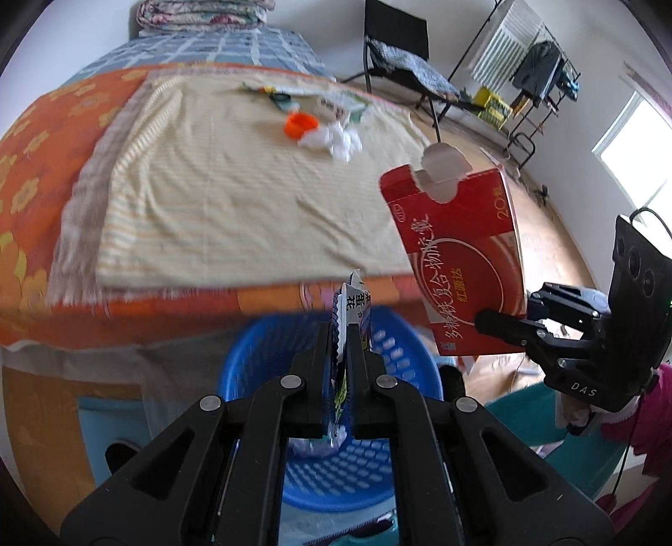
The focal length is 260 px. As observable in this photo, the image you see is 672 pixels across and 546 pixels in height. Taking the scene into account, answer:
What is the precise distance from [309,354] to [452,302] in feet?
0.376

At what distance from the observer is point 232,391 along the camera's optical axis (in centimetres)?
22.1

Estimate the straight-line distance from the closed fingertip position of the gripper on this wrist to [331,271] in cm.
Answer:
11.6

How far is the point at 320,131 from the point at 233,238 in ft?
0.619

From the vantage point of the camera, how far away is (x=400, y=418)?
61 millimetres

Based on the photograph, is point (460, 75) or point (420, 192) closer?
point (420, 192)

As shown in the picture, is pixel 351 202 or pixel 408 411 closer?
pixel 408 411

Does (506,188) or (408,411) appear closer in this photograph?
(408,411)

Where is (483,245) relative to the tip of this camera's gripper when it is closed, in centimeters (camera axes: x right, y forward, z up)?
(8.7, 0.6, 4.7)

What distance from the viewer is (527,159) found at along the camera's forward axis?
2.086 metres

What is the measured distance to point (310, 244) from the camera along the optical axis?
0.816ft

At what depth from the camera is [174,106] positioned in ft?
0.924

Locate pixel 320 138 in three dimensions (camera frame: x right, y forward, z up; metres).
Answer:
(-0.022, 0.308, 0.164)

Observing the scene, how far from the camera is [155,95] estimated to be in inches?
10.94

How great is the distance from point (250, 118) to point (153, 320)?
0.304m

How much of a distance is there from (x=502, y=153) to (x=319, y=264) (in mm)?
2925

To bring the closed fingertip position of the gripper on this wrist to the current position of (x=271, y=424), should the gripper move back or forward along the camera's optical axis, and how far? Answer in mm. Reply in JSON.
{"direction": "back", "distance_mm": 74}

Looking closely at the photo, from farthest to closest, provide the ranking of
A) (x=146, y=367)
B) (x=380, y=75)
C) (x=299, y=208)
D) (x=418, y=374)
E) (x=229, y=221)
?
(x=380, y=75) → (x=146, y=367) → (x=418, y=374) → (x=299, y=208) → (x=229, y=221)

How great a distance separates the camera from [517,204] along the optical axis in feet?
4.997

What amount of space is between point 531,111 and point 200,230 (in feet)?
9.798

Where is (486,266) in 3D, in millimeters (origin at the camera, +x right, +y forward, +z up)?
(92, 141, -1)

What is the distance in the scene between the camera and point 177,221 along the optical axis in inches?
7.96

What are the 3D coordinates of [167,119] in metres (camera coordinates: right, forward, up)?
(-0.239, 0.263, 0.206)

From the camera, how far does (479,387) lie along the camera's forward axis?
23.56 inches

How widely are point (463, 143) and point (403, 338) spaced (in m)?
1.981

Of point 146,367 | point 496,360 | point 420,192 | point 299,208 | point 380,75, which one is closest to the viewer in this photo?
point 420,192

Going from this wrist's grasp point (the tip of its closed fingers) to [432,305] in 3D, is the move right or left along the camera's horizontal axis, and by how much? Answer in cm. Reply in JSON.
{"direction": "right", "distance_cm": 6.8}
